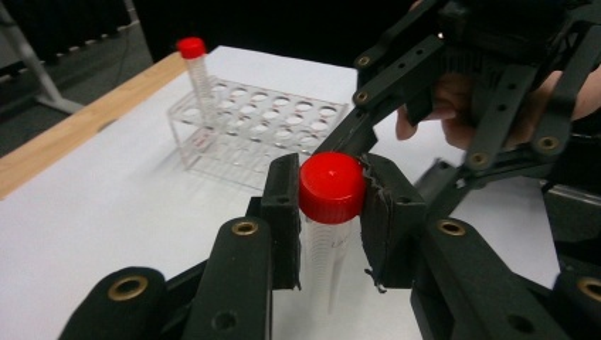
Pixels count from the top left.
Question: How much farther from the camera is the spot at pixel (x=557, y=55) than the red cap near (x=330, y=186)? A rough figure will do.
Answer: ~5 cm

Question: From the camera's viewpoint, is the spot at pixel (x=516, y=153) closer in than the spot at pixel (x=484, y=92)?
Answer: yes

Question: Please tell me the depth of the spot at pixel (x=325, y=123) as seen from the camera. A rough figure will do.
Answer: ~28 cm

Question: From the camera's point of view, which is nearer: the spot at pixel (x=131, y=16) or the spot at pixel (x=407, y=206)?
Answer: the spot at pixel (x=407, y=206)

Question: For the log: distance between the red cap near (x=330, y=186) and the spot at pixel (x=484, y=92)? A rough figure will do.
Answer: ~12 cm

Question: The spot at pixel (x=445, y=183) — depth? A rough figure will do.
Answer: ~12 cm

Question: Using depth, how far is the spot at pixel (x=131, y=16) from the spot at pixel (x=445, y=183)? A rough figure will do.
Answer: ~290 cm

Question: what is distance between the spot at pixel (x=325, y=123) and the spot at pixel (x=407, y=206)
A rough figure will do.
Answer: ~22 cm

